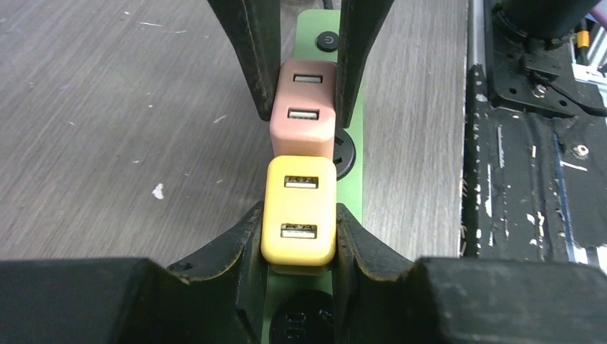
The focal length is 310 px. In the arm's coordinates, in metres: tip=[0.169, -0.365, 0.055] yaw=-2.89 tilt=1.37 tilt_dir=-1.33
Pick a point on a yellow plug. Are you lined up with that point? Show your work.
Yellow plug: at (300, 208)
Where the gripper would land if lowered straight down: (298, 211)
Gap right in the picture: about -0.001 m
Gap up in the picture: about -0.015 m
Picture right, in the arm's axes = (cos(yaw), sin(yaw)) = (cos(-2.89), sin(-2.89)) = (-0.969, -0.249)
Picture up, in the arm's axes = (-sin(yaw), cos(yaw)) = (0.249, -0.969)
Move = gap right * picture right + gap up * picture up = -0.001 * (-0.969, -0.249) + (-0.015) * (0.249, -0.969) = (-0.003, 0.015) m
Target = tip + move = (0.169, -0.365) + (-0.003, 0.015) = (0.166, -0.350) m
Length of the move = sqrt((-0.003)^2 + 0.015^2) = 0.015 m
Lined up (within 0.02 m)? 0.015 < 0.02, so yes
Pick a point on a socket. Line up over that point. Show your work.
Socket: at (344, 150)
Where the gripper would land if lowered straight down: (298, 211)
Gap right in the picture: about 0.024 m
Gap up in the picture: about 0.035 m
Picture right, in the arm's axes = (cos(yaw), sin(yaw)) = (cos(-2.89), sin(-2.89)) = (-0.969, -0.249)
Picture up, in the arm's axes = (-sin(yaw), cos(yaw)) = (0.249, -0.969)
Move = gap right * picture right + gap up * picture up = 0.024 * (-0.969, -0.249) + 0.035 * (0.249, -0.969) = (-0.015, -0.040) m
Target = tip + move = (0.169, -0.365) + (-0.015, -0.040) = (0.154, -0.405) m
Length of the move = sqrt((-0.015)^2 + (-0.040)^2) = 0.043 m
Already lined up (within 0.02 m)? 0.043 >= 0.02, so no
